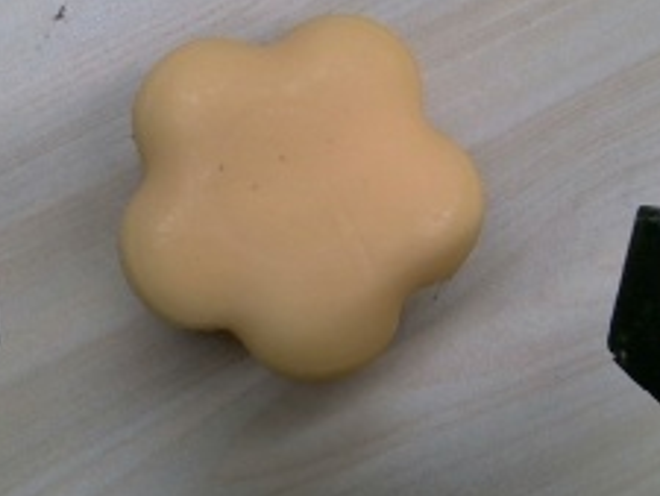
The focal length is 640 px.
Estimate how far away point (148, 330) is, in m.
0.14
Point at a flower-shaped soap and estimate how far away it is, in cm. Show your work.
Location: (303, 215)
Edge pixels: (302, 27), (302, 377)
Size in the image = 377 − 27 = 350 px
Physical size ≈ 6.1 cm
Distance = focal length × physical size ÷ size in the image = 640 × 6.1 ÷ 350 = 11.2 cm
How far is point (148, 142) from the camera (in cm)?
11.1
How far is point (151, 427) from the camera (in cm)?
13.8
